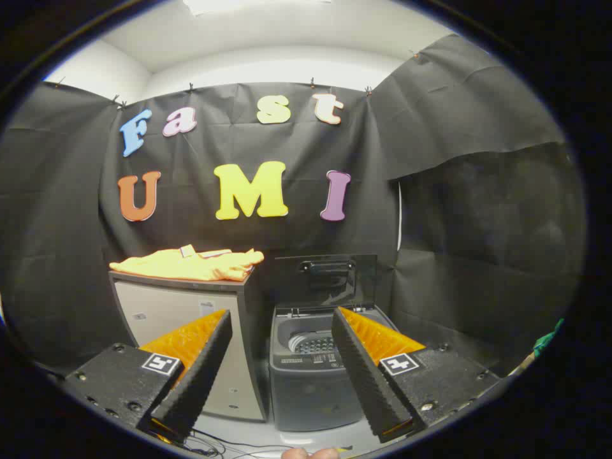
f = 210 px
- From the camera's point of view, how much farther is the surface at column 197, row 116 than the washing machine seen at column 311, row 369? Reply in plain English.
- Roughly 51.5 cm.
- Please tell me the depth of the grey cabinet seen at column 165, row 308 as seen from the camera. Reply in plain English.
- 36.8 cm.
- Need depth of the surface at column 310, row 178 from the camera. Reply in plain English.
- It's roughly 103.4 cm from the lens.
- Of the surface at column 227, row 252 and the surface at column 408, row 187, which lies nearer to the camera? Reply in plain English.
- The nearer one is the surface at column 227, row 252.
